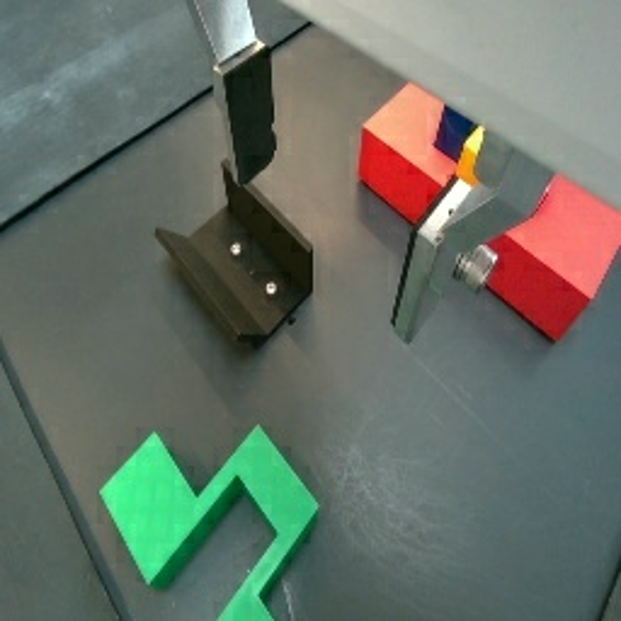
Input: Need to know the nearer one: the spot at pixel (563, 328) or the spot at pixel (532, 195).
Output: The spot at pixel (532, 195).
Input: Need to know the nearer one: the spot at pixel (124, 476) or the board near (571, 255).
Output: The spot at pixel (124, 476).
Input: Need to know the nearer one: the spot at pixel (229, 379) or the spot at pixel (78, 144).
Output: The spot at pixel (229, 379).
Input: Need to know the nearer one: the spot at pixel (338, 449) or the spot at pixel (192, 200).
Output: The spot at pixel (338, 449).
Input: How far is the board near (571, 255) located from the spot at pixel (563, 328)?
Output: 46 millimetres.
